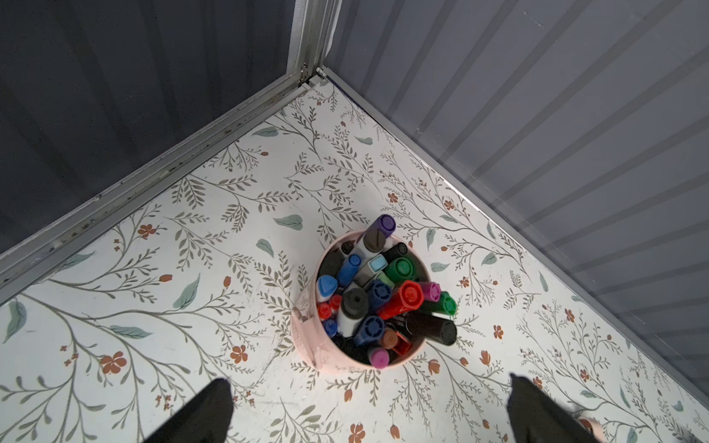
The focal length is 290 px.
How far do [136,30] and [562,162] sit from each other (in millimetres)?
486

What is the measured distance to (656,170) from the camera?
0.32 meters

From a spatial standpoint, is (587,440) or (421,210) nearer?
(587,440)

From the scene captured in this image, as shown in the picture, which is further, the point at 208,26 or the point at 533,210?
the point at 533,210

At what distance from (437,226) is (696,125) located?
0.926ft

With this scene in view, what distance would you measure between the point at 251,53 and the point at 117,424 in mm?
393

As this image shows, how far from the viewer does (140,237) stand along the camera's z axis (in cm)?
27.6

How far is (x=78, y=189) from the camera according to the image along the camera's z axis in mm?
302

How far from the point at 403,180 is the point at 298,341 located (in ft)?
0.82

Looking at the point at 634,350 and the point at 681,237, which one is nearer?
the point at 681,237

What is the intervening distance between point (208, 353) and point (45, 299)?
127mm

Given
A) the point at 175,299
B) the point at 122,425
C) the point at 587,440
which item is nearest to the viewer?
the point at 587,440

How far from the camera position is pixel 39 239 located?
29.3cm

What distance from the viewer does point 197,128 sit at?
394 millimetres

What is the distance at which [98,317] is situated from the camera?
242 millimetres

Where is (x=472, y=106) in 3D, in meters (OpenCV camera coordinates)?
(0.167, -0.152, 0.399)

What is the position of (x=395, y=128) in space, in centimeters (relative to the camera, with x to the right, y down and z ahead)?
(6.8, -14.0, 46.3)

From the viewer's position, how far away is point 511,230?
45.2cm

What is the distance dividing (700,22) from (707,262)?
11.19 inches

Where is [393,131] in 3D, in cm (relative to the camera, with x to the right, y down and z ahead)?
(6.4, -13.4, 46.0)

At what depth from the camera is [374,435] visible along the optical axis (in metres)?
0.27

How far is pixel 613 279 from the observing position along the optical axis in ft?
1.44

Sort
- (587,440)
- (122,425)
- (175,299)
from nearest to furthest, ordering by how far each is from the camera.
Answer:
(587,440)
(122,425)
(175,299)
